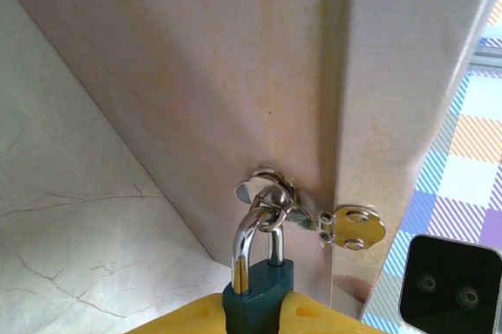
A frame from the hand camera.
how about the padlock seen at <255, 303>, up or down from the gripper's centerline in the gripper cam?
up
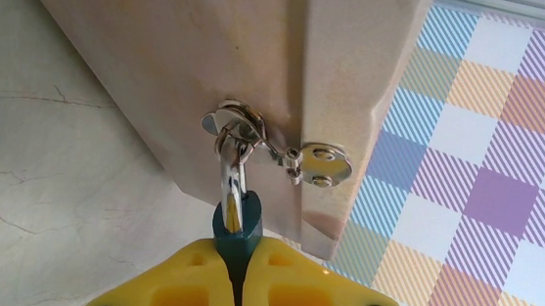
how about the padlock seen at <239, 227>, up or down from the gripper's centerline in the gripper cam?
up
